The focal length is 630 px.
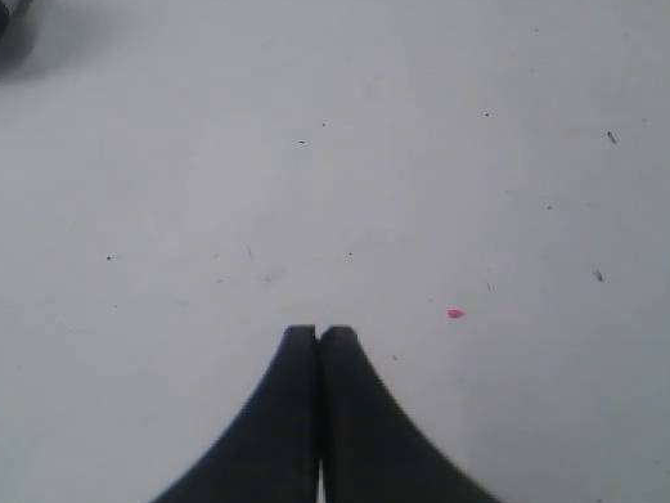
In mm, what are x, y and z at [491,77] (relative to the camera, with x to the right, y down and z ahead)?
(80, -89, 322)

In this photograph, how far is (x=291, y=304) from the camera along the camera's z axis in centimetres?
25.4

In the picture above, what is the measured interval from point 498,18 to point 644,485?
251mm

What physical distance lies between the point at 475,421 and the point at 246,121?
189 mm

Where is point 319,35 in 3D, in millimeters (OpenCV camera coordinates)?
(-9, -127, 364)

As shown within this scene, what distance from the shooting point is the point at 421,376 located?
22.9 cm

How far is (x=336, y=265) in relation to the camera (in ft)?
0.86

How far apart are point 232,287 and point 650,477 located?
0.521ft

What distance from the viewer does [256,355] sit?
0.794ft

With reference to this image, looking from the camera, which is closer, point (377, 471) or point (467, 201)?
point (377, 471)

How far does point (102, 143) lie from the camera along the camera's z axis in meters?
0.33

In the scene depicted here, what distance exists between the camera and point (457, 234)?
26.5 cm

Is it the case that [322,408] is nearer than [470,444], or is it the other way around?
[322,408]

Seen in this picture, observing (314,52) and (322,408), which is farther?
(314,52)

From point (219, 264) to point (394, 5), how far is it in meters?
0.20

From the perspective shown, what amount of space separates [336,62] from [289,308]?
0.16 meters

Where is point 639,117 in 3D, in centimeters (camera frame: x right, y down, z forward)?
(13.9, -6.1, 29.3)

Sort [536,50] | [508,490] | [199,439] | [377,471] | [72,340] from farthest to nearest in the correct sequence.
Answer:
[536,50] > [72,340] > [199,439] > [508,490] > [377,471]

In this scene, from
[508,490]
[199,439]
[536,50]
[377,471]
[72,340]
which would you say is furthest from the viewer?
[536,50]

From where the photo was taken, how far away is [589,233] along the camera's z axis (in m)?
0.26

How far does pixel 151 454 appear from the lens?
0.22 meters

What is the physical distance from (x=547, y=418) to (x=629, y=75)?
185 mm

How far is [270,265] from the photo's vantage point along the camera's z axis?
267 mm
